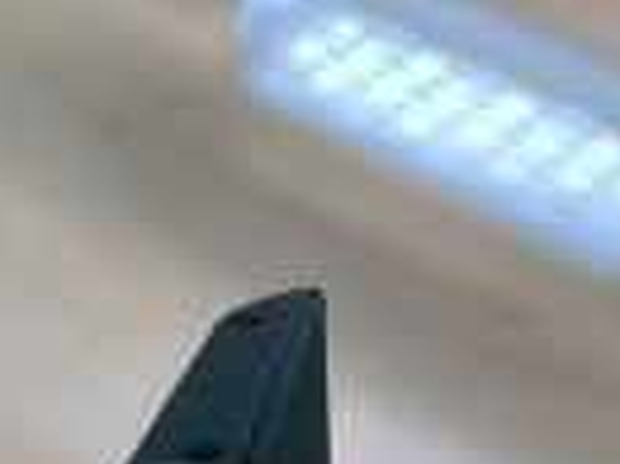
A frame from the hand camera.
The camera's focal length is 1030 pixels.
- Which of these two is further from the camera: the spot at (234, 134), the spot at (428, 419)?
- The spot at (234, 134)
- Is it the case that the spot at (168, 26) lies farther from the camera than the spot at (149, 210)?
- Yes
- What's the z-distance of the spot at (286, 54) from the camera?
- 318 millimetres
- depth of the spot at (97, 224)
- 281 millimetres
- What distance separates the spot at (518, 163) from the camera?
- 286 millimetres
- What's the distance between the spot at (428, 419) and the spot at (149, 210)?
- 101 millimetres
- What is the direct line distance between the spot at (97, 224) and the spot at (234, 134)?
- 53 millimetres
